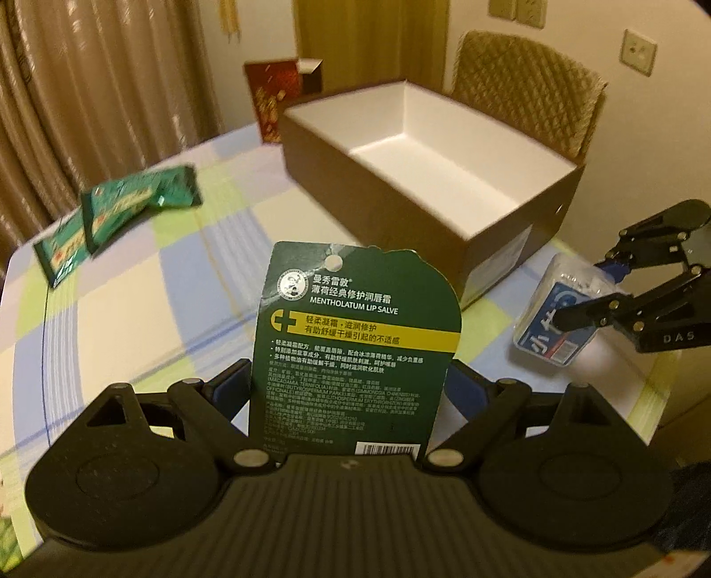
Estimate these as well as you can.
(1) When you look at this picture and think about how far things are from the camera, which would you say is nearer, the surface at x=491, y=183 or the surface at x=210, y=66?
Solution: The surface at x=491, y=183.
(2) When you look at this picture and think about how far things are from the camera, which would you say is nearer, the surface at x=559, y=407 or the surface at x=301, y=339?
Solution: The surface at x=559, y=407.
(3) When you look at this picture and think about how far things are from the camera, which would you say is nearer, the surface at x=407, y=183 or the surface at x=257, y=356?
Solution: The surface at x=257, y=356.
(4) How much distance separates the camera from the surface at x=273, y=269? Give it in millimetres.
Solution: 140 mm.
